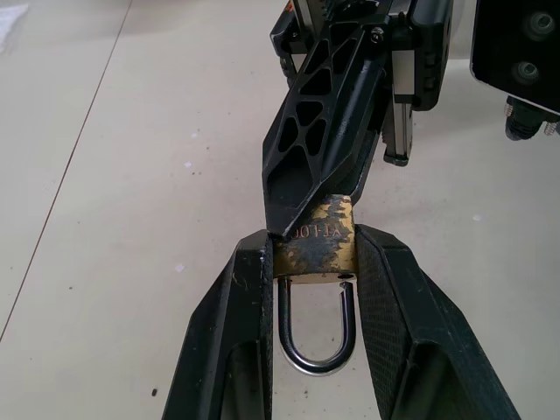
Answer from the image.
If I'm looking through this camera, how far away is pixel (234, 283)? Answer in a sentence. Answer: The z-distance from the camera to pixel (234, 283) is 0.070 m.
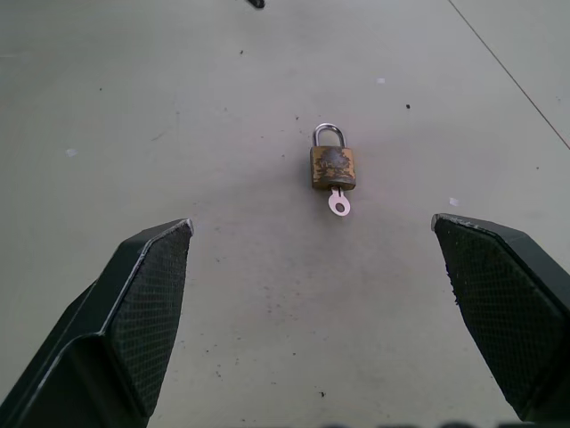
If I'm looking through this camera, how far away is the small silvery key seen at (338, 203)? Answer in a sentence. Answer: The z-distance from the camera to the small silvery key seen at (338, 203) is 0.194 m.
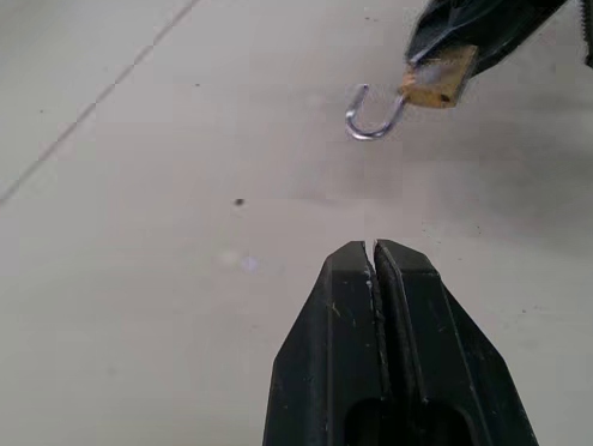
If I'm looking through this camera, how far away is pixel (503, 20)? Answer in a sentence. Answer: The z-distance from the camera to pixel (503, 20) is 0.154 m.
